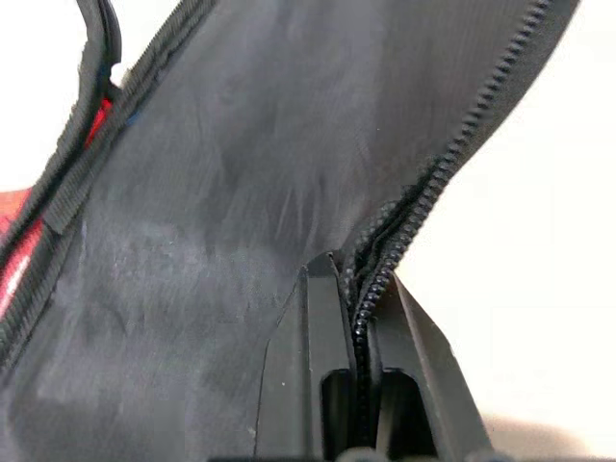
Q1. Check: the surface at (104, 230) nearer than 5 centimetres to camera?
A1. No.

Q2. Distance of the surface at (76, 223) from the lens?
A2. 13.0 centimetres.

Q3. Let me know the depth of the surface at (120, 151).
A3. 13.5 centimetres.

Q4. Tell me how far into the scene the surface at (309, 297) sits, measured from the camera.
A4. 7.2 centimetres.

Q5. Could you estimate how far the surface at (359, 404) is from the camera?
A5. 6.5 centimetres.

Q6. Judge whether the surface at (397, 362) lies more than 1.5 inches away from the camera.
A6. Yes.

